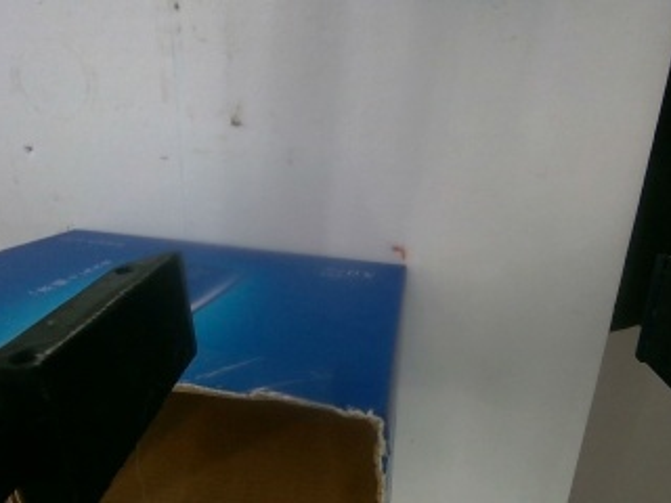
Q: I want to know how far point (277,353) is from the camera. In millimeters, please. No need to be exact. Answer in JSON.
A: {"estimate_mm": 188}
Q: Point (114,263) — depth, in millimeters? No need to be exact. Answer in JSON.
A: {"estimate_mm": 278}
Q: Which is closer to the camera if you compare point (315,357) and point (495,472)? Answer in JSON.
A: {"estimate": "point (315,357)"}
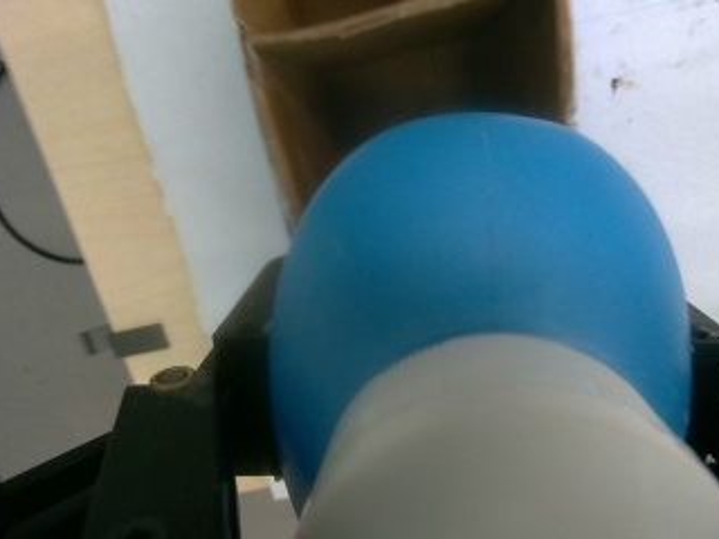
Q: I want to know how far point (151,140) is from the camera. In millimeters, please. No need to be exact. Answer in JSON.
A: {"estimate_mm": 336}
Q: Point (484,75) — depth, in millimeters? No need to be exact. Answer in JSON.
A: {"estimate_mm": 272}
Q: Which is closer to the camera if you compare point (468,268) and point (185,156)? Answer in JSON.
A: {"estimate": "point (468,268)"}
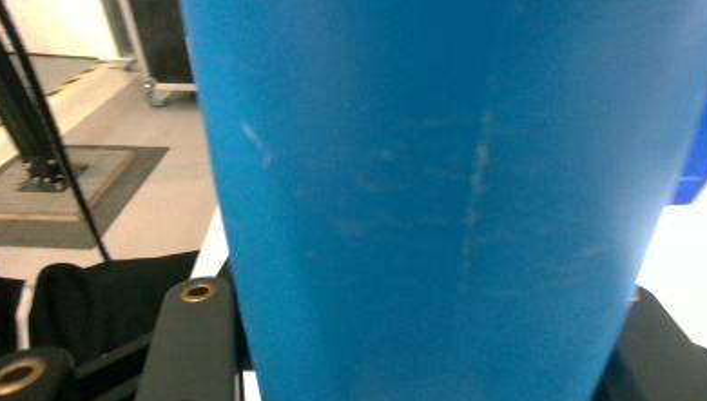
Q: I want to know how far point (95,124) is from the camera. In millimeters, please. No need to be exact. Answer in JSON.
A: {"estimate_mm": 1838}
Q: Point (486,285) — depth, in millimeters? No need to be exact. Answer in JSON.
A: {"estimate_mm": 49}
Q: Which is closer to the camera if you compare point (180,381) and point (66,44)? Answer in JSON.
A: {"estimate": "point (180,381)"}
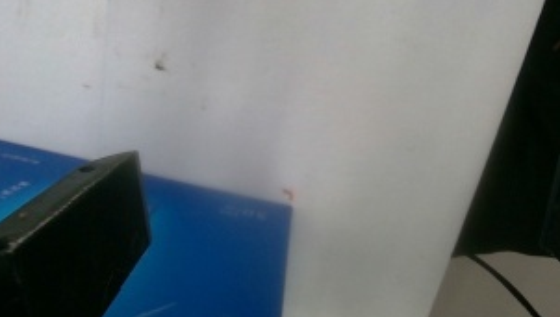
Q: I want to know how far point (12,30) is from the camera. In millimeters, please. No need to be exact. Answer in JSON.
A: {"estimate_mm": 296}
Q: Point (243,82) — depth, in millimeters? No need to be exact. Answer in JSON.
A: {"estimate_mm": 297}
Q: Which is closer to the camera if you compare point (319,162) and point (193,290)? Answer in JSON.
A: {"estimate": "point (193,290)"}
